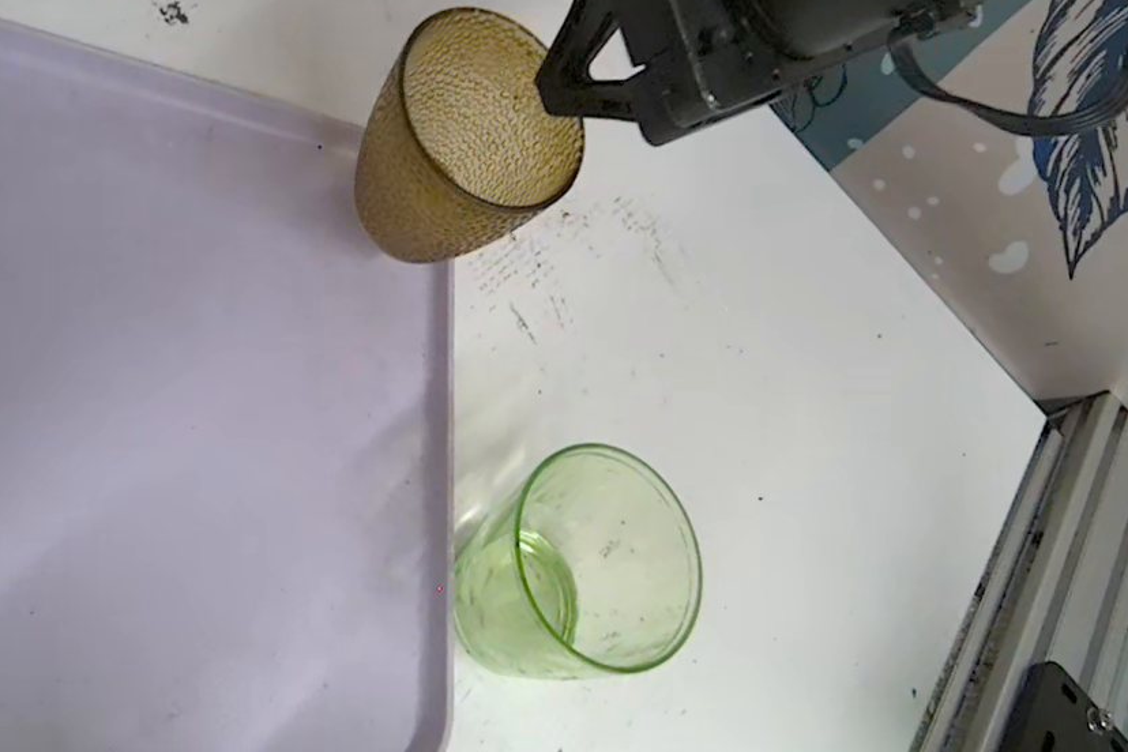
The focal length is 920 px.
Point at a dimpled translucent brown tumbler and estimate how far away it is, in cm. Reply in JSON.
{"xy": [487, 123], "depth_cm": 36.3}
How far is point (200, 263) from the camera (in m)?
0.38
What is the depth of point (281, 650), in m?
0.33
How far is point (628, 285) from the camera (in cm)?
46.9
